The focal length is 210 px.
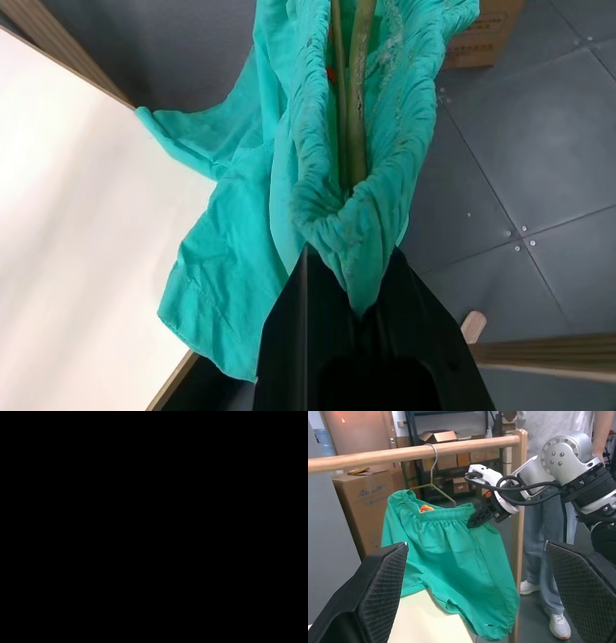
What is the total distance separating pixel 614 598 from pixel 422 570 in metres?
0.43

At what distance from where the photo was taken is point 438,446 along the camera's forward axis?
0.43 metres

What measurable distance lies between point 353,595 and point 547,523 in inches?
42.16

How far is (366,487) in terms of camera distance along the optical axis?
1.03 m

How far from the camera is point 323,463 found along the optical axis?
0.36m

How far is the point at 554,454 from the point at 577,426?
0.75m

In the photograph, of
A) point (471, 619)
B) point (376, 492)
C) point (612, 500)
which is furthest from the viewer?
point (376, 492)

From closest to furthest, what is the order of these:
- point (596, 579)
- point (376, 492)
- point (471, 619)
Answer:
point (596, 579), point (471, 619), point (376, 492)

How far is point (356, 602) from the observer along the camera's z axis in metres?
0.06

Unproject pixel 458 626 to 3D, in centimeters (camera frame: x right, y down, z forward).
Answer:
(-0.7, 19.1, 38.6)

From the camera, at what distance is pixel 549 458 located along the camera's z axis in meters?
0.29

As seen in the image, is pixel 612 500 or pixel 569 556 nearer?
pixel 569 556

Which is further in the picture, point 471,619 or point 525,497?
point 471,619

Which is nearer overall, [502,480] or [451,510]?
[502,480]

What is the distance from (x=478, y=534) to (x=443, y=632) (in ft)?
0.66

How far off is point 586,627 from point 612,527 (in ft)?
0.90

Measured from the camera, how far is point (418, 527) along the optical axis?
462 mm

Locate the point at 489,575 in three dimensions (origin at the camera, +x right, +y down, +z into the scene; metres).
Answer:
(0.059, 0.103, 0.433)

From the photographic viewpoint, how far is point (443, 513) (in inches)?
17.52

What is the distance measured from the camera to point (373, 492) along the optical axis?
106.7 centimetres

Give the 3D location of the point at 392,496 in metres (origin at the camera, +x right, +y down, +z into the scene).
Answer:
(-0.161, -0.071, 0.472)

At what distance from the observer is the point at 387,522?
467mm

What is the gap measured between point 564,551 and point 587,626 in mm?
30
